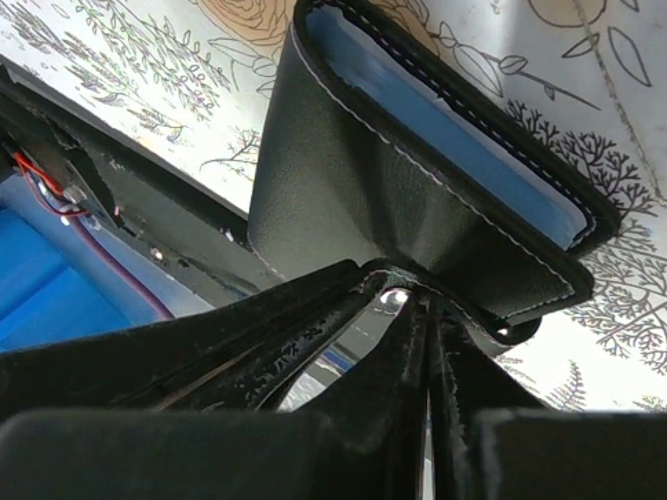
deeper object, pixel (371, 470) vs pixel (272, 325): Pixel (272, 325).
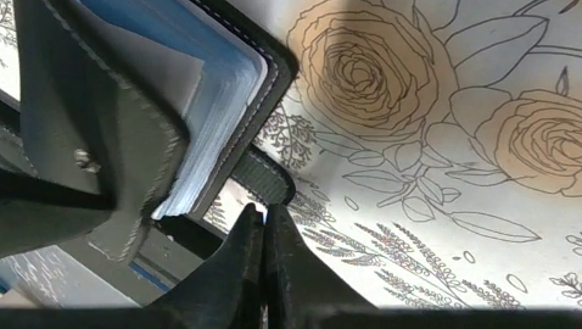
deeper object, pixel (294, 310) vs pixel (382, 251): Pixel (382, 251).
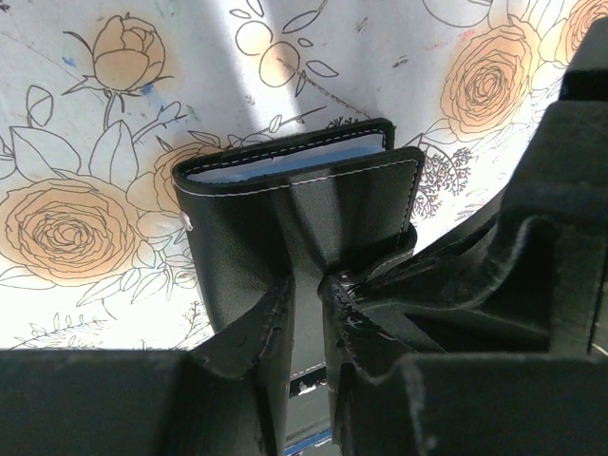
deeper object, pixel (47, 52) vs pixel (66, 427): Pixel (47, 52).
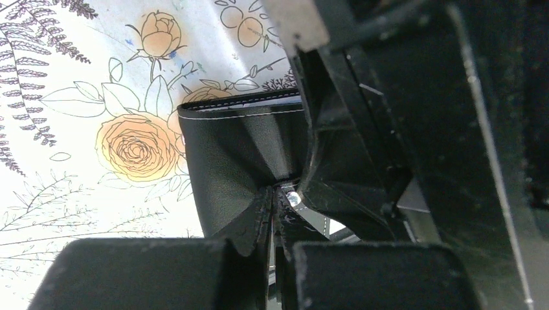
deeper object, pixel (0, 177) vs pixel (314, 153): Pixel (0, 177).
